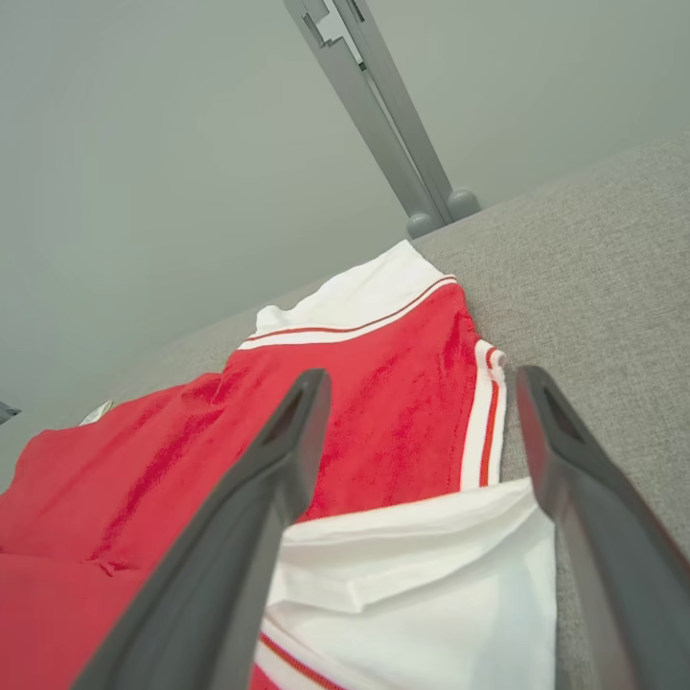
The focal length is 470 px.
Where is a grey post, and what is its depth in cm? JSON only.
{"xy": [377, 105], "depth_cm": 51.3}
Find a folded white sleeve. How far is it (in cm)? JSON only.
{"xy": [424, 565], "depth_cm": 16.0}
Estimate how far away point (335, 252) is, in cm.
64.6
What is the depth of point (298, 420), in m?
0.090
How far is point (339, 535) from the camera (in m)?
0.173
